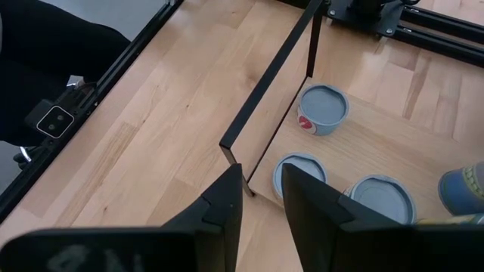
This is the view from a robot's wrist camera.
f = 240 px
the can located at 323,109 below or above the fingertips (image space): above
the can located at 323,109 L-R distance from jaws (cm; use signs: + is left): -10
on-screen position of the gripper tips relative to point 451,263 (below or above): above
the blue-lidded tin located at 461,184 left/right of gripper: right
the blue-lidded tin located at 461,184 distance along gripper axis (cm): 14
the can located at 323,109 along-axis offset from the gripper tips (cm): 22
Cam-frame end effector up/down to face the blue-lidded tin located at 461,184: down
